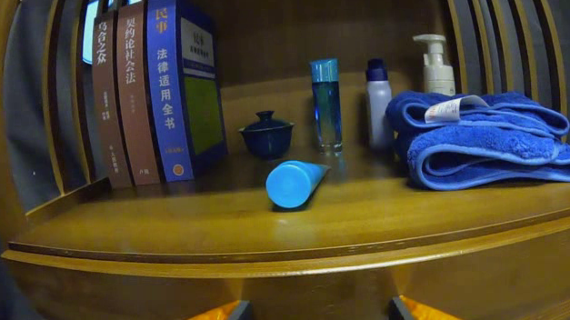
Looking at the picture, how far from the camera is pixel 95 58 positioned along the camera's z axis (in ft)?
0.978

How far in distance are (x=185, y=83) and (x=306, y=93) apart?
0.204 meters

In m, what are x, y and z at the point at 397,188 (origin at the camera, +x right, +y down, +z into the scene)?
(0.085, 0.024, 0.212)

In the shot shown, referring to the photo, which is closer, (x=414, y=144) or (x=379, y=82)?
(x=414, y=144)

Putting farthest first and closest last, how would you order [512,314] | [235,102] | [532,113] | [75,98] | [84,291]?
[235,102], [75,98], [532,113], [84,291], [512,314]

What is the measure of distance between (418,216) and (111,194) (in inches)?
12.71

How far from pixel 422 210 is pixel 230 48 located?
16.80 inches

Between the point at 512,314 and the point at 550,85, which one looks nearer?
the point at 512,314

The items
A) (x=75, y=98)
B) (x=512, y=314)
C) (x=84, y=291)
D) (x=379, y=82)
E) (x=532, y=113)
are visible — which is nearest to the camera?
(x=512, y=314)

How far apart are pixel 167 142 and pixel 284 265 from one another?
0.832ft

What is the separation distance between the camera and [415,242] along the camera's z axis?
0.421 feet

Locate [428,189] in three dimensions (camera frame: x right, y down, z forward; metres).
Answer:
(0.104, 0.023, 0.198)

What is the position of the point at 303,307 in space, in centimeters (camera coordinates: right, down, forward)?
(0.7, 7.8, 12.1)

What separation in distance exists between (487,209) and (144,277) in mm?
197

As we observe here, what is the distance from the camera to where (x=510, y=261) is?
109 millimetres

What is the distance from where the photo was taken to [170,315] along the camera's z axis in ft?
0.425

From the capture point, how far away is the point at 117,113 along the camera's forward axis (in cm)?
31.6

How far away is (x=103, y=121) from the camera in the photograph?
12.51 inches

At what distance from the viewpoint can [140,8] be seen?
0.289 meters

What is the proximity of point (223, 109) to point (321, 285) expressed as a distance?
0.416 m

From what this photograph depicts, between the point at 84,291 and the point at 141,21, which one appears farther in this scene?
the point at 141,21

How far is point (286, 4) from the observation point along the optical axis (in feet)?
1.440

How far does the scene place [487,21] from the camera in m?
0.301
